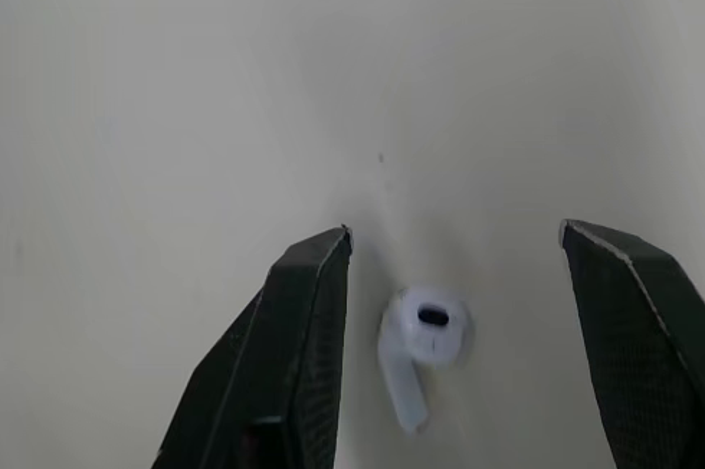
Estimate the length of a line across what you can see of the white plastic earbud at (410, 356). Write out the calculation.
True size: about 2.3 cm
Endpoints: (391, 397), (443, 289)
Size in pixels = sqrt((443 - 391)^2 + (397 - 289)^2) = 120 px
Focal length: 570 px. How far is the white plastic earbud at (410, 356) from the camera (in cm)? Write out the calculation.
Depth = focal length * true size / size in pixels = 570 * 2.3 / 120 = 10.9 cm
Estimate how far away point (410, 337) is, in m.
0.109
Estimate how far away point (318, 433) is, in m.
0.072
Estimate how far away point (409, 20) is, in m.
0.113
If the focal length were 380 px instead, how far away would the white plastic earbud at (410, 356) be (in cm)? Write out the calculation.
Depth = focal length * true size / size in pixels = 380 * 2.3 / 120 = 7.3 cm
